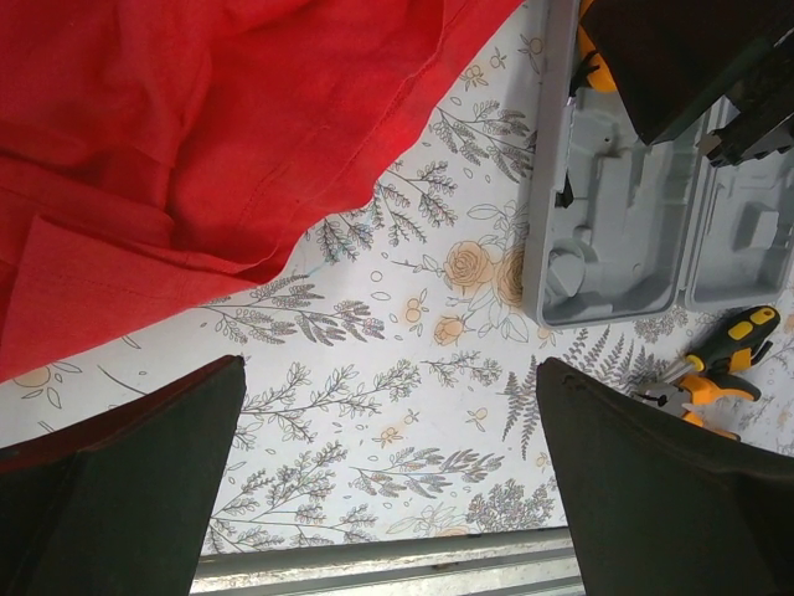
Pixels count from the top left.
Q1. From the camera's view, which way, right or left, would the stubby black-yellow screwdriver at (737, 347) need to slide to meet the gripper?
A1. Left.

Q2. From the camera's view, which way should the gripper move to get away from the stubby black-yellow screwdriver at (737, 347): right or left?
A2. Left.

